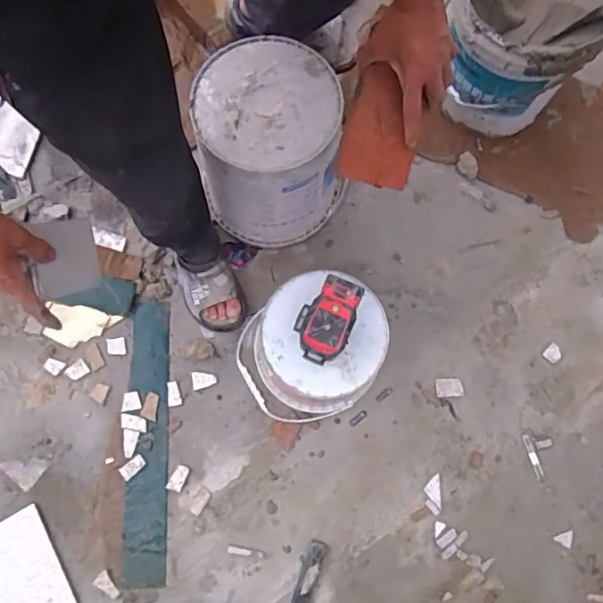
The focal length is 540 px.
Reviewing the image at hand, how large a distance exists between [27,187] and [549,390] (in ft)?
4.227

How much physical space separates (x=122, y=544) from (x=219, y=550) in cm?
20.5

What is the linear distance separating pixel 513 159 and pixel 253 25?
2.279ft

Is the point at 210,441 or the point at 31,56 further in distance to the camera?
the point at 210,441

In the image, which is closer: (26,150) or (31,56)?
(31,56)

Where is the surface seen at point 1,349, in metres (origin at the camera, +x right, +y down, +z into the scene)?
(-0.684, 0.108, 1.214)

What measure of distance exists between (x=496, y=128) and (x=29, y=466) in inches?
51.31

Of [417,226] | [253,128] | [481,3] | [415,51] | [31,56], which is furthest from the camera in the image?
[417,226]

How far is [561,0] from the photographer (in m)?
1.054

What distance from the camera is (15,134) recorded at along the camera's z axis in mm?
1281

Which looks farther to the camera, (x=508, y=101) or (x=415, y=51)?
(x=508, y=101)

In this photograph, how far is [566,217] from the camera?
1.299 meters

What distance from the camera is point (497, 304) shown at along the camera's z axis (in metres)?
1.233

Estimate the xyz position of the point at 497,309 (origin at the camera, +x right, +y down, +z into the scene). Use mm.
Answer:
(442, 16, 1231)

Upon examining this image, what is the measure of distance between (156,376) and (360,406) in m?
0.458

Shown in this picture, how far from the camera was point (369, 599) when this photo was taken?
1.114 metres

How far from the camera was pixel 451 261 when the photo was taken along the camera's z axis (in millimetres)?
1253

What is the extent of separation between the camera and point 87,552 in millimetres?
1134

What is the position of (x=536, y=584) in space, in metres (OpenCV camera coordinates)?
(0.475, 0.572, 1.123)

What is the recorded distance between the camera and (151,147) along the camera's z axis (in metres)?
0.656

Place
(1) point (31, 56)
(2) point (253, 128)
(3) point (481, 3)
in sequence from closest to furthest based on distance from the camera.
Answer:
(1) point (31, 56), (2) point (253, 128), (3) point (481, 3)

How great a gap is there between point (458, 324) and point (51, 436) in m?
0.939

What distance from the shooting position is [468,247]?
4.150 feet
